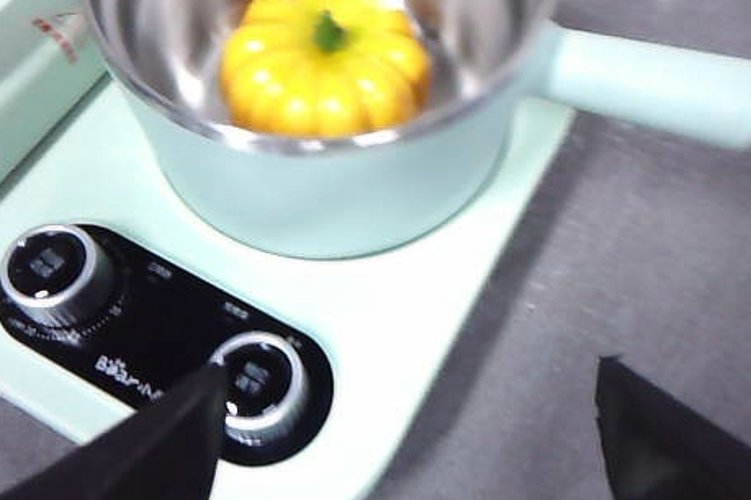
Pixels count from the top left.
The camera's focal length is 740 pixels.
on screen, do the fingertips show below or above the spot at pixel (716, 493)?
Above.
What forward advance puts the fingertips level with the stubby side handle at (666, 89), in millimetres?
152
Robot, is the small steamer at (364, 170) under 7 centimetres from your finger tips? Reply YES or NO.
NO.
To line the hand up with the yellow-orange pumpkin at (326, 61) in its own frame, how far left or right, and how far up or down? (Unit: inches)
left by 1.2, up by 1.0
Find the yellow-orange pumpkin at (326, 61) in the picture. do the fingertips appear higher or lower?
Lower.
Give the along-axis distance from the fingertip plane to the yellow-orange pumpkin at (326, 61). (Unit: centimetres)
16.5
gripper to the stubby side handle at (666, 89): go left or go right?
right
